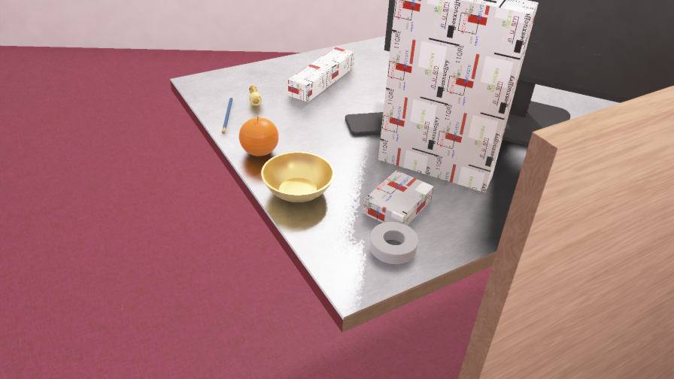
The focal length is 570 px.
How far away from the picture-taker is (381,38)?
4.717 feet

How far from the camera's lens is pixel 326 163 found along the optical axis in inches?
36.73

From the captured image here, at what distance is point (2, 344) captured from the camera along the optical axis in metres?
1.774

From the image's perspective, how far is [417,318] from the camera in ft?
6.317

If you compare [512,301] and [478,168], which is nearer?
[512,301]

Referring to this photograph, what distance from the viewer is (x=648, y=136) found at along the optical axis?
0.378 metres

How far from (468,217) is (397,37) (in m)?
0.302

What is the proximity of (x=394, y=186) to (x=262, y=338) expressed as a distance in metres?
1.101

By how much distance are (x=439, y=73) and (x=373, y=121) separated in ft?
0.831

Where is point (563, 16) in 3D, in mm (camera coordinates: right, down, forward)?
(396, -303, 991)

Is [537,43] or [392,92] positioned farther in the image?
[537,43]

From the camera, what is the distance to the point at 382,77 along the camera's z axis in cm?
126.9

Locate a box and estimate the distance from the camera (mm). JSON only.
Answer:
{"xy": [453, 85], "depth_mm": 867}

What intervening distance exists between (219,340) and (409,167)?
1105 mm

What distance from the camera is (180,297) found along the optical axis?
1953 millimetres

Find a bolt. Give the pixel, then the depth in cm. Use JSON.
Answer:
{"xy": [254, 96], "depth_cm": 112.7}

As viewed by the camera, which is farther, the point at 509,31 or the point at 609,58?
the point at 609,58

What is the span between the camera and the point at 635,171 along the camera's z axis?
1.304 ft

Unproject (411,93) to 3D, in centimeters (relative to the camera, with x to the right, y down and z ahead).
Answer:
(12.0, -15.4, 90.7)
